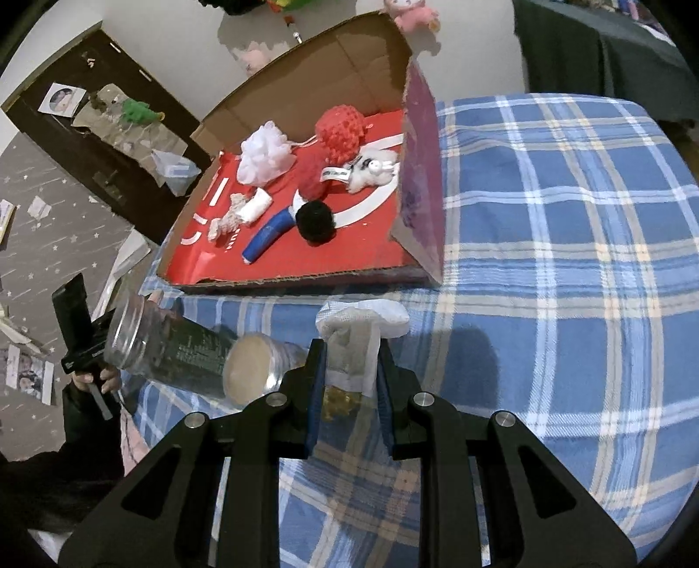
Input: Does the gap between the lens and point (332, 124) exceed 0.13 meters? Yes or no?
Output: yes
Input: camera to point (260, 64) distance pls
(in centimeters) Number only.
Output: 91.3
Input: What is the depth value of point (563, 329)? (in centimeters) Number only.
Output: 11.4
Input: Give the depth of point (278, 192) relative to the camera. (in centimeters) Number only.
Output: 33.6
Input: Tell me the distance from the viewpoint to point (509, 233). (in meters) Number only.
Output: 0.158
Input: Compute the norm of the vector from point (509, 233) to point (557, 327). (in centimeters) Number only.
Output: 7.2
